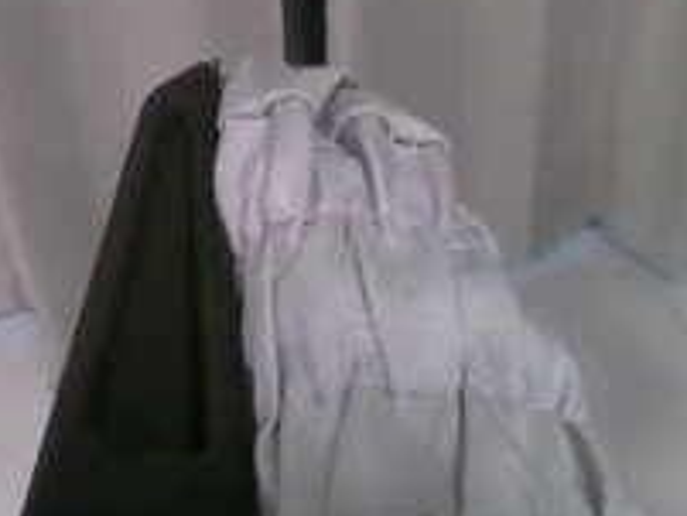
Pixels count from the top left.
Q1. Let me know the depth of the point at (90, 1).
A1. The point at (90, 1) sits about 1.22m away.

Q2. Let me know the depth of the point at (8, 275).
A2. The point at (8, 275) sits about 1.49m away.

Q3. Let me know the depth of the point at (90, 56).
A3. The point at (90, 56) sits about 1.28m away.

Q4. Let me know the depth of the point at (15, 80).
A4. The point at (15, 80) sits about 1.24m away.

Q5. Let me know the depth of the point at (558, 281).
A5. The point at (558, 281) sits about 1.62m away.

